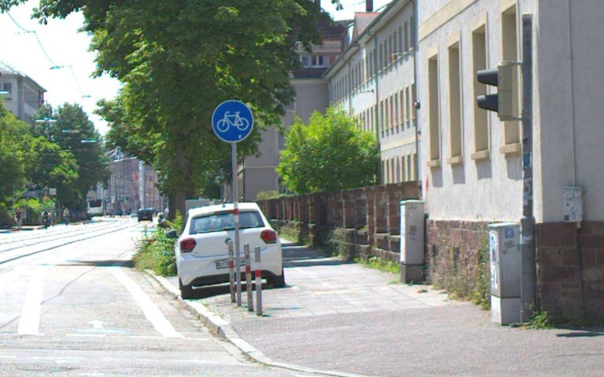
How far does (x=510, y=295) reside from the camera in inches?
1051

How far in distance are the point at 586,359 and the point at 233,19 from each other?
31.1m

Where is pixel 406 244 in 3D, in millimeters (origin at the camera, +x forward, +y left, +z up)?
(42251, -1989, -1052)

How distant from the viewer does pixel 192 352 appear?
23982 millimetres

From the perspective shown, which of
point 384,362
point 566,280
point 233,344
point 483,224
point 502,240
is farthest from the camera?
point 483,224

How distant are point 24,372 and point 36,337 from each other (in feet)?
16.9

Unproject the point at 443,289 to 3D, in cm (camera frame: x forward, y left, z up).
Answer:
(3232, -205, -145)

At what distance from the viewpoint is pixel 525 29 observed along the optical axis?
26095mm

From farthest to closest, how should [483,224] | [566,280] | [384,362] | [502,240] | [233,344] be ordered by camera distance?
1. [483,224]
2. [502,240]
3. [233,344]
4. [566,280]
5. [384,362]

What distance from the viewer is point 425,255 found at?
114ft

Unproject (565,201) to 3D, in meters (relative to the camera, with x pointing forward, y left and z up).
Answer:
(23.42, -2.76, -0.14)

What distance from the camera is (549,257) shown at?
23477 mm

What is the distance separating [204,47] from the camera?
5108 centimetres

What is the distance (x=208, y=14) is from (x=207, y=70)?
2.12m

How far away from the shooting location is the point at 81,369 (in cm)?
2062

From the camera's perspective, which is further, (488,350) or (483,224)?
(483,224)

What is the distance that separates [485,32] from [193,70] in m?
23.8

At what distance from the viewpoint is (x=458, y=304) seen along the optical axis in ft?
94.3

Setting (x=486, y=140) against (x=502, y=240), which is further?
(x=486, y=140)

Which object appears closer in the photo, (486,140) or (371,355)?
(371,355)

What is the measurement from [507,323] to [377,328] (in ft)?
5.59

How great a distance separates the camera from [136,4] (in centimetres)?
6305

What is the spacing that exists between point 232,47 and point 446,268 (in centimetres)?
1681
